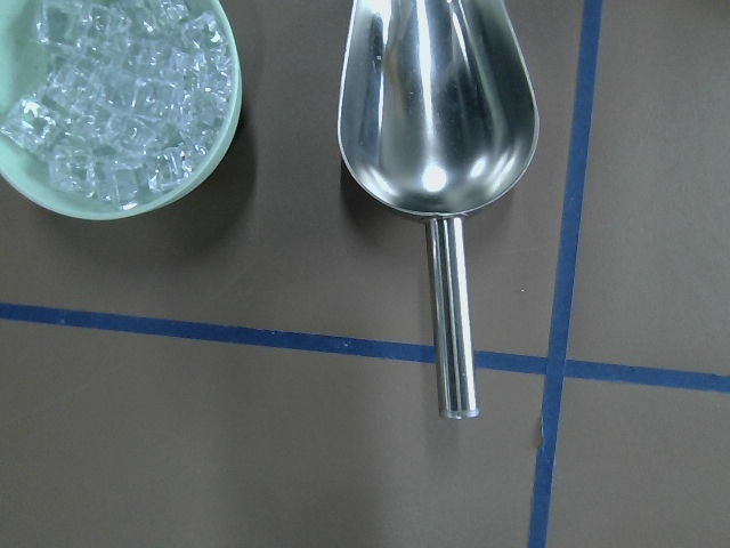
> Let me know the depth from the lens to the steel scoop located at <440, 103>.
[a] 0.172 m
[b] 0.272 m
[b]
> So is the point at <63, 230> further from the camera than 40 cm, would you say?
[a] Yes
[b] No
[b]
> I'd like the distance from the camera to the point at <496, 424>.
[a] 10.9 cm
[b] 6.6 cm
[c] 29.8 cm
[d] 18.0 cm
[c]
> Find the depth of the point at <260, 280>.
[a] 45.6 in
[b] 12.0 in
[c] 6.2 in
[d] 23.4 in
[b]
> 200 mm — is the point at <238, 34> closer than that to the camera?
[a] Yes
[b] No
[b]
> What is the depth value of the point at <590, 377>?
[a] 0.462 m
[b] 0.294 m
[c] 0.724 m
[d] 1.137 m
[b]
